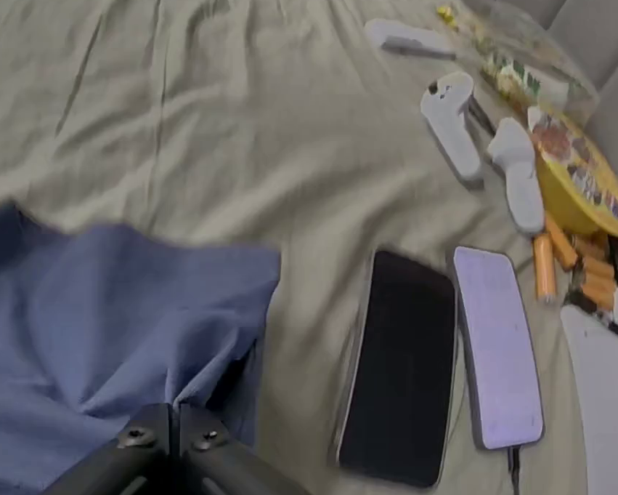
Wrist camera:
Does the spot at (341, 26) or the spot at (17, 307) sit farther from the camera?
The spot at (341, 26).

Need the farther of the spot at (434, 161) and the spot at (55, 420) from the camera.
The spot at (434, 161).

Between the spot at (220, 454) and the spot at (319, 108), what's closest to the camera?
The spot at (220, 454).

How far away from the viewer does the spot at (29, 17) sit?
31.2 centimetres.

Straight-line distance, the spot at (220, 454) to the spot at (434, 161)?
38.0 centimetres.

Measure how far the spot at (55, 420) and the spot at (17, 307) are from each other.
6.8 centimetres.

